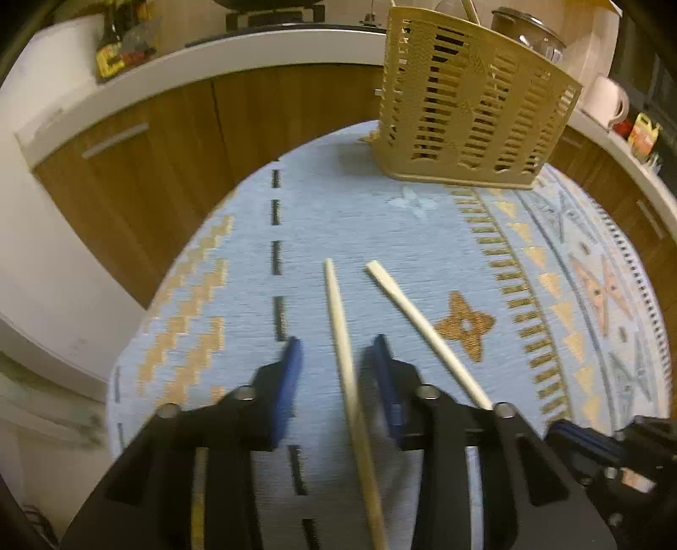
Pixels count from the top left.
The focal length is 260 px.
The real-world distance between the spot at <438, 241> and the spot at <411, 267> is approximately 33 mm.
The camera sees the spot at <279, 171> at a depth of 207 mm.
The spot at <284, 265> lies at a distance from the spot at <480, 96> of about 187 mm.
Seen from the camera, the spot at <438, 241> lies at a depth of 170 mm.
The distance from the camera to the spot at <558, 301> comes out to 147 mm.
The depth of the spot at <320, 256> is 161 mm.
